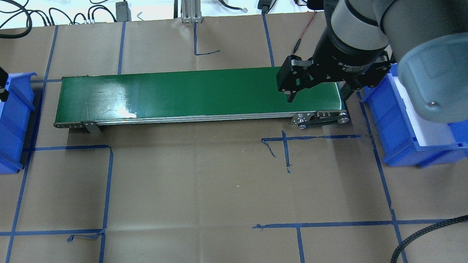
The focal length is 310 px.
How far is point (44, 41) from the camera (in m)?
1.087
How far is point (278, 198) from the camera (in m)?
0.806
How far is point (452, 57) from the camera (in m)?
0.219
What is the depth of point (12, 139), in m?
0.842
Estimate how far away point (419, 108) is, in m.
0.248
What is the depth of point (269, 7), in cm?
116.4
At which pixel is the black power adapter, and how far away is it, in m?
(123, 14), 1.200 m
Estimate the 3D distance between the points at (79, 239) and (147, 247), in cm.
17.9
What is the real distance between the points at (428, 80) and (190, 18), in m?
0.918
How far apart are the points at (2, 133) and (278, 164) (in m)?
0.728
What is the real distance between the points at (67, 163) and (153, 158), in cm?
24.3
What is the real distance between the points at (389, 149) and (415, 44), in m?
0.679
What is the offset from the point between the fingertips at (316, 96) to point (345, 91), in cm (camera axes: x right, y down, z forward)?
4.3, -0.5, -1.5
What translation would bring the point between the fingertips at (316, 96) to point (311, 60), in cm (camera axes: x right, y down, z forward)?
-4.2, -3.7, -8.7
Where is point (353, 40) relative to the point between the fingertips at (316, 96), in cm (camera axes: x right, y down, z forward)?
-3.2, -3.3, -18.4
